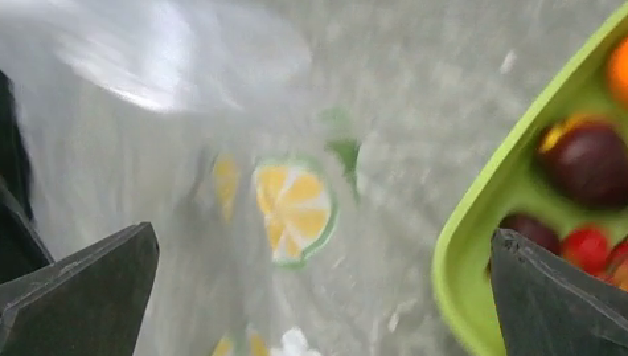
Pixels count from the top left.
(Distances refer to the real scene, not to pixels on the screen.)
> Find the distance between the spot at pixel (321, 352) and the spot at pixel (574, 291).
39.3 centimetres
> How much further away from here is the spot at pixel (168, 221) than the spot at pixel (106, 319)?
38.7 centimetres
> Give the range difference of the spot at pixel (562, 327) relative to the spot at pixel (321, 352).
-37.0 centimetres
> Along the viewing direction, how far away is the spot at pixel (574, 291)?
9.6 centimetres
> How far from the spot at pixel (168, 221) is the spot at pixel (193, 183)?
4.0 centimetres
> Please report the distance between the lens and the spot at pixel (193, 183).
51.6 centimetres
